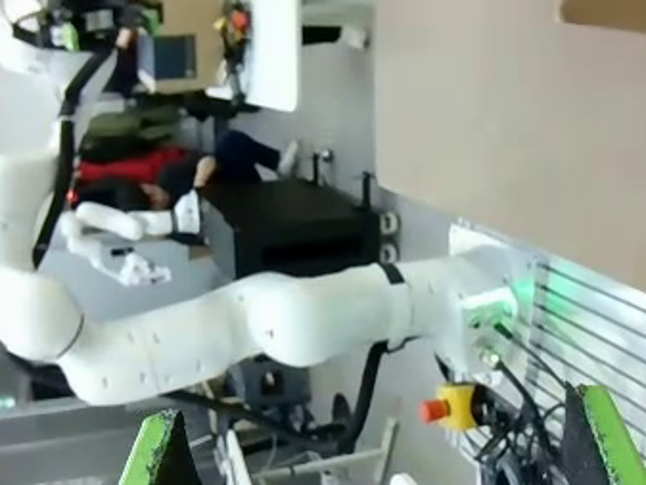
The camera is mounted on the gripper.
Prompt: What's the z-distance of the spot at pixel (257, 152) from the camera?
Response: Roughly 149.8 inches.

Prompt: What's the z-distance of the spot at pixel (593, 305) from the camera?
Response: Roughly 32.5 inches.

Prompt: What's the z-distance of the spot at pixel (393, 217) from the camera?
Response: Roughly 117.3 inches.

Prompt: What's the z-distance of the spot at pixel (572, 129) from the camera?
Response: Roughly 25.4 inches.

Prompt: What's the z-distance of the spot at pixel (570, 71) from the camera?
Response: Roughly 25.1 inches.

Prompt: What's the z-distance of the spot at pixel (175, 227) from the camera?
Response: Roughly 134.3 inches.

